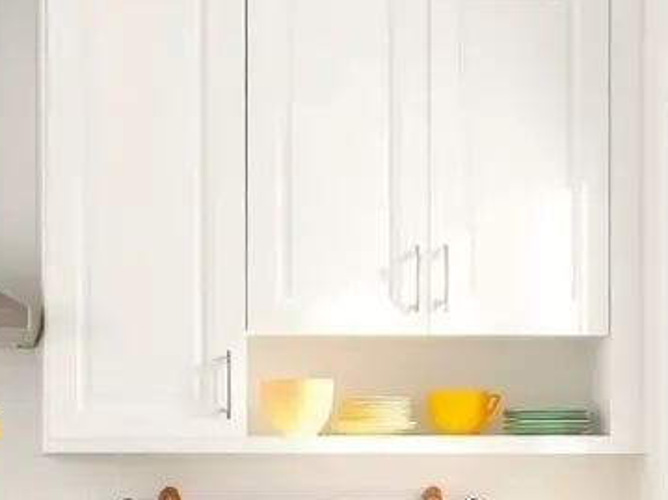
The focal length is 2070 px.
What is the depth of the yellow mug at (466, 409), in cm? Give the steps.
Edges: (424, 408), (499, 408)
Physical span ≈ 18.4 cm
Span in pixels = 499 − 424 = 75 px
Distance = focal length × physical span / span in pixels = 2070 × 18.4 / 75 = 507.8 cm
